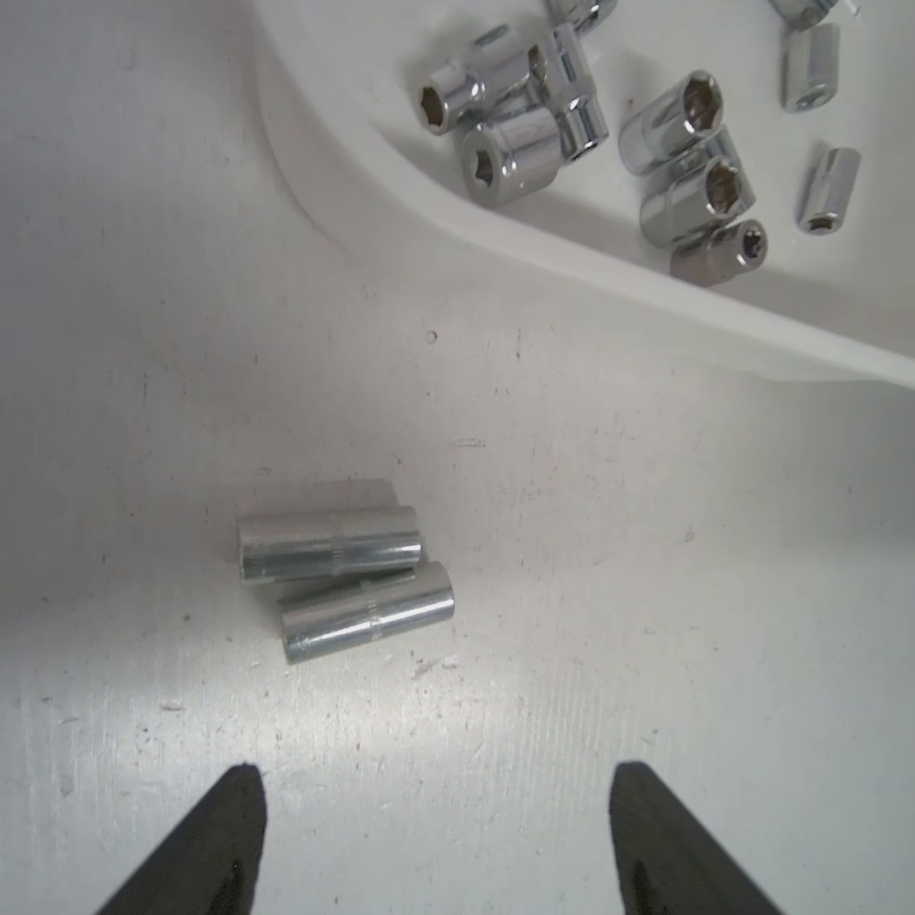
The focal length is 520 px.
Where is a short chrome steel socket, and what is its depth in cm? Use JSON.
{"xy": [676, 120], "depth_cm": 16.3}
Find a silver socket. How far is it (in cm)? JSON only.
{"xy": [828, 198], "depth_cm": 20.4}
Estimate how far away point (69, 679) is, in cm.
13.0
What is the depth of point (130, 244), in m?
0.13
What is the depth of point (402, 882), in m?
0.17
